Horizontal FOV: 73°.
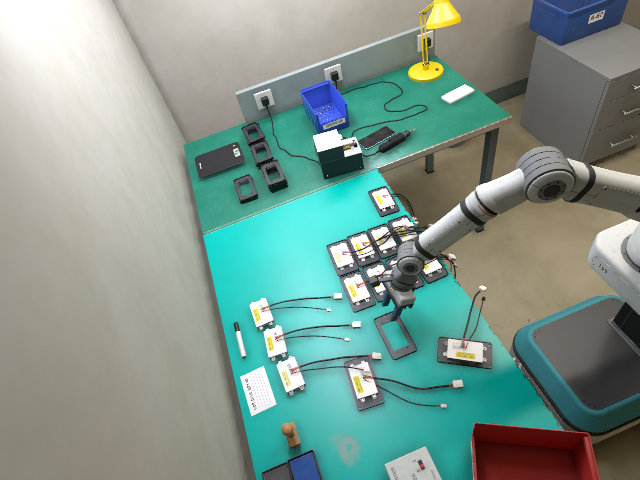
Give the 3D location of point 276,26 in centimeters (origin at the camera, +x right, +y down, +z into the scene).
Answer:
(-22.4, -110.0, 222.5)

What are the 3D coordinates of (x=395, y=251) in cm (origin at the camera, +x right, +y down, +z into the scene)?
(25.8, 3.9, 147.7)

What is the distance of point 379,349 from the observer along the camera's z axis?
4.148 ft

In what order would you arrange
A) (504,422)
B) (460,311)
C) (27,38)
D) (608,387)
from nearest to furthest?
1. (27,38)
2. (504,422)
3. (460,311)
4. (608,387)

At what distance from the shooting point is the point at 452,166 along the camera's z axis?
2.76 metres

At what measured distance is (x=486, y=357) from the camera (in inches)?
46.77

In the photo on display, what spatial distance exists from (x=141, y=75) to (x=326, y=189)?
3.248ft

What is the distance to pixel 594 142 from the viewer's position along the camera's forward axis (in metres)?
2.39

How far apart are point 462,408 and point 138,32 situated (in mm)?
2086

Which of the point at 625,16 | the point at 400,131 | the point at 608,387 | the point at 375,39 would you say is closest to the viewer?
the point at 608,387

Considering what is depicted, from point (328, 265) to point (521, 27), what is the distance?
7.379 feet

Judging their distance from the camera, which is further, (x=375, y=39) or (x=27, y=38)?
(x=375, y=39)

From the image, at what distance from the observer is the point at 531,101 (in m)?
2.69

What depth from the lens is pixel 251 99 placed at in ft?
6.77

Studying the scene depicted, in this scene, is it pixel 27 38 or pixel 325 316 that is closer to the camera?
pixel 27 38

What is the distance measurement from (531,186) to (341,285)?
0.70 meters

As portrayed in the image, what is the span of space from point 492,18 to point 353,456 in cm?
259.8

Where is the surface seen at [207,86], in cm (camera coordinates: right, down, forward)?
(-60.5, -82.6, 232.2)

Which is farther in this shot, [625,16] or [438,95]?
[625,16]

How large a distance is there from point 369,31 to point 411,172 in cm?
88.2

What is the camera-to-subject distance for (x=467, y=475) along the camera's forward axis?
1.02 metres

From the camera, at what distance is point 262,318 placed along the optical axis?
1387 millimetres

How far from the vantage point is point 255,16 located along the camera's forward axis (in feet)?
7.08
